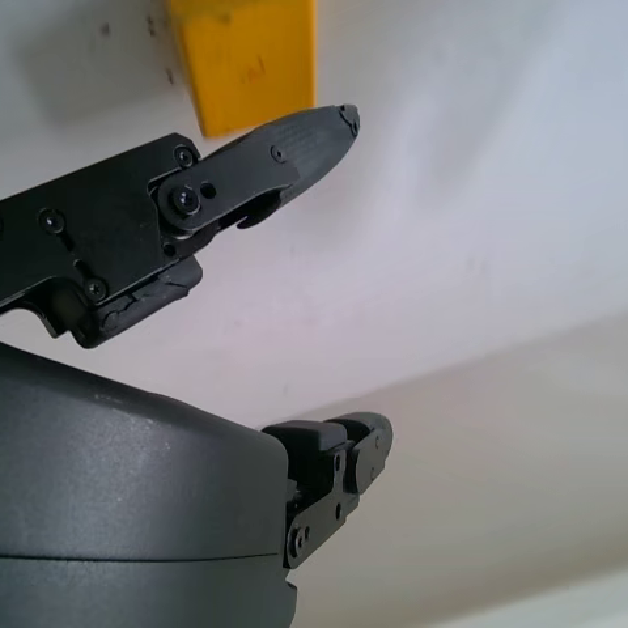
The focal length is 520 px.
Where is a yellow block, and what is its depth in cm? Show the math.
Position in the image: (247, 49)
Edge pixels: (186, 68), (314, 68)
Size in the image = 314 - 186 = 128 px
Real size ≈ 4.8 cm
Depth = focal length · real size / size in the image = 520 · 4.8 / 128 = 19.5 cm
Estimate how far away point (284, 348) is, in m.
0.48
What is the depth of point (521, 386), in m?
0.62
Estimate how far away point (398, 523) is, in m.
0.57
